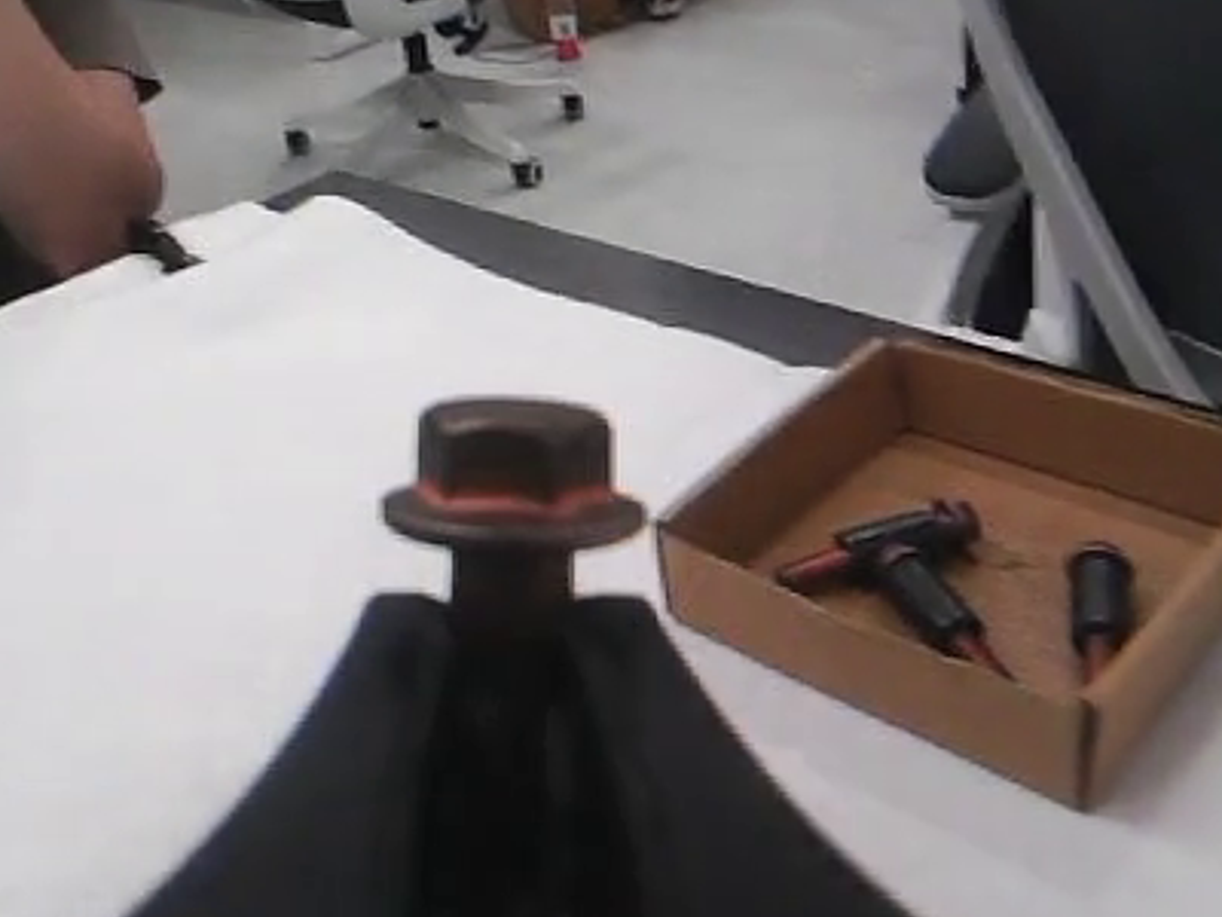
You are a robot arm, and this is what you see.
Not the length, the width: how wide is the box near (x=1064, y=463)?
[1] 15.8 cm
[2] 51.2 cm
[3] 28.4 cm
1

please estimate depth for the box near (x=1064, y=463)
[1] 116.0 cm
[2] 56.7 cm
2

